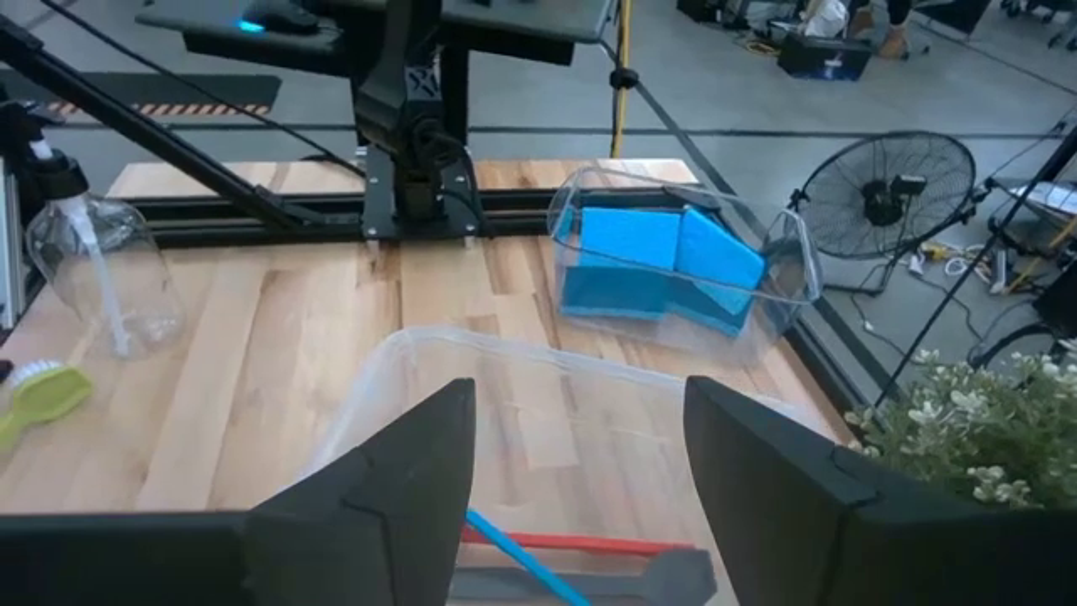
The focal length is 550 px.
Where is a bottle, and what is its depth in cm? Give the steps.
Pixel: (95, 253)
Edge pixels: (33, 166), (166, 346)
Apparent size = √((166 − 33)² + (346 − 166)²) = 224 px
True size ≈ 16.7 cm
Depth = focal length × true size ÷ apparent size = 550 × 16.7 ÷ 224 = 41.0 cm
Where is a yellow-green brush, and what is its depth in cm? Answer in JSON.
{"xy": [51, 386], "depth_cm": 40.4}
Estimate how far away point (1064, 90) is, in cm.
413.4
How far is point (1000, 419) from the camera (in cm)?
26.5
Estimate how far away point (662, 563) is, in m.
0.35
